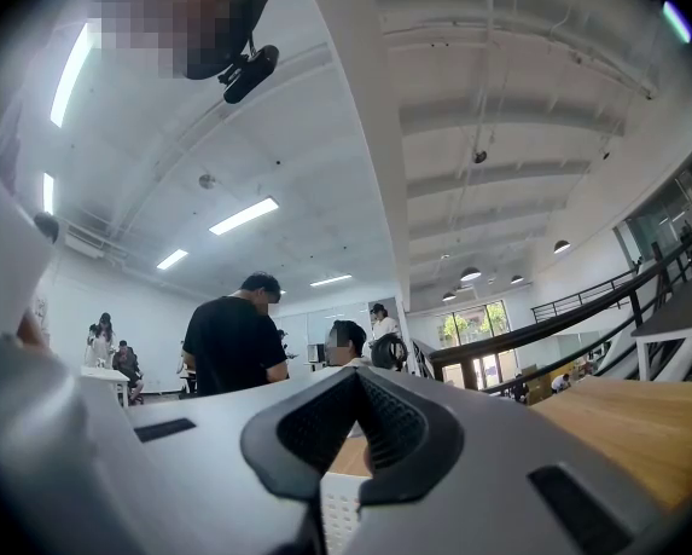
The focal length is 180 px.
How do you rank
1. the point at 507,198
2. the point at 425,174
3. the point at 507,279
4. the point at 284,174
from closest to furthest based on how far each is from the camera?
the point at 284,174 < the point at 425,174 < the point at 507,198 < the point at 507,279

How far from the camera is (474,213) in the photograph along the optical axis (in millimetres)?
4111

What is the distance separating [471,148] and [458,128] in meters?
0.558

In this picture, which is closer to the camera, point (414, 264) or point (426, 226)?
point (426, 226)

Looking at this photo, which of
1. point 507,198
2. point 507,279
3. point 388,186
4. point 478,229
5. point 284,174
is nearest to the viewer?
point 388,186

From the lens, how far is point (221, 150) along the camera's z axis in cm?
199.2

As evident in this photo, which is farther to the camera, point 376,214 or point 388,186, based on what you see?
point 376,214

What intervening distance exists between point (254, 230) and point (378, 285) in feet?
13.099

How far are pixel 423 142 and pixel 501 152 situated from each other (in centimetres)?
182.3

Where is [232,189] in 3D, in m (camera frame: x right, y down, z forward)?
(-1.965, -1.502, 2.694)

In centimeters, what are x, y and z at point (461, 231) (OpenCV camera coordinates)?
(336.8, -134.5, 463.9)

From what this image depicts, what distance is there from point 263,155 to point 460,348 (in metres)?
3.141

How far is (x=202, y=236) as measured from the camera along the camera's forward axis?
3.653 meters

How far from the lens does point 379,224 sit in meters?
4.172

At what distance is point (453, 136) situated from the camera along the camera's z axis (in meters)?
2.207

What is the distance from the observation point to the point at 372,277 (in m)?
6.032

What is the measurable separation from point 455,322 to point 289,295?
20.689ft

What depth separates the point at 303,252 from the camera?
4974 millimetres

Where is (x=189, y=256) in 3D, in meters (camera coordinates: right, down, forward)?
(-4.373, -0.557, 4.218)

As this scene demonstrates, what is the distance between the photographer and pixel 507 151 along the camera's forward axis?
236.5cm

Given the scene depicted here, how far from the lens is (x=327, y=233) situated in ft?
14.201

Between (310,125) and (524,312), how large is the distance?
340.42 inches

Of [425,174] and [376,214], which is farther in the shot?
[376,214]
